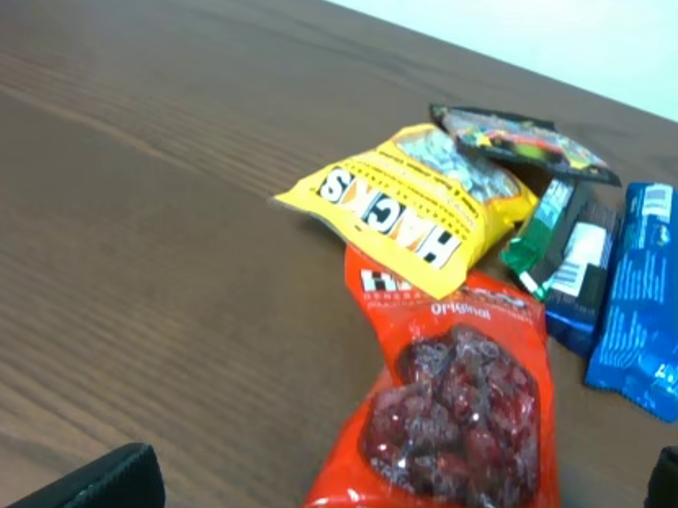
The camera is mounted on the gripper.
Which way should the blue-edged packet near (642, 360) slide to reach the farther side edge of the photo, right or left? left
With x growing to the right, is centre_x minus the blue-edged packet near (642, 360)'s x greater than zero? no
